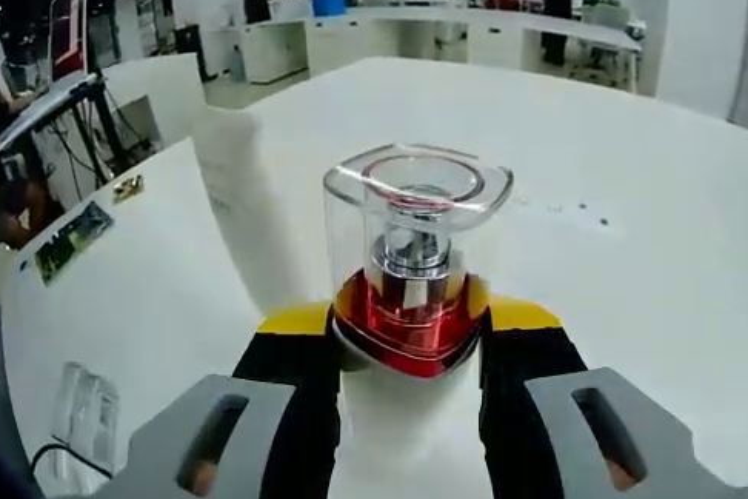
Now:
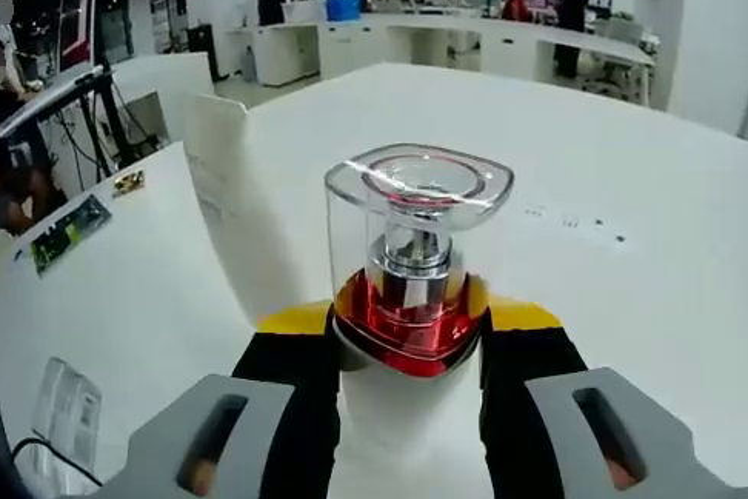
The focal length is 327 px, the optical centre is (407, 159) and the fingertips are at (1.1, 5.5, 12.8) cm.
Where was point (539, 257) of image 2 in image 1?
[529, 243]
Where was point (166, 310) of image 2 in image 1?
[175, 309]
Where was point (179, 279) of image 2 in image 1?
[186, 278]
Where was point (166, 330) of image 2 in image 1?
[177, 329]
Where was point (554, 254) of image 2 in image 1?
[544, 240]
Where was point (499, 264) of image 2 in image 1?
[495, 260]
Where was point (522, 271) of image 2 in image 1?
[513, 257]
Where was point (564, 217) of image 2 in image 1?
[548, 202]
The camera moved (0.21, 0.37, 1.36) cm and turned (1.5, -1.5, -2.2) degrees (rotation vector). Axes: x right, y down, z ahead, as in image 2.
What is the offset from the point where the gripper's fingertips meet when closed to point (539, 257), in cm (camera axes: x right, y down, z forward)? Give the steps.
Match in image 1: (529, 243)
Lens distortion: too large to triangulate
Depth by eye ≈ 28.4 cm
Right of the camera ≈ 12.6 cm
Down from the camera ≈ 9.4 cm
From the fingertips = (right, down, depth) - fingertips = (12.6, 9.4, 28.4) - (1.1, 5.5, 12.8) = (11.5, 3.9, 15.6) cm
If I closed now, would that point be between the fingertips? no
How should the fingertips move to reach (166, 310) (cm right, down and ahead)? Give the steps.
Match in image 1: (175, 309)
Lens distortion: too large to triangulate
Depth by eye ≈ 21.0 cm
Right of the camera ≈ -21.5 cm
Down from the camera ≈ 13.5 cm
From the fingertips = (right, down, depth) - fingertips = (-21.5, 13.5, 21.0) - (1.1, 5.5, 12.8) = (-22.6, 8.0, 8.2) cm
If I closed now, would that point be between the fingertips? no
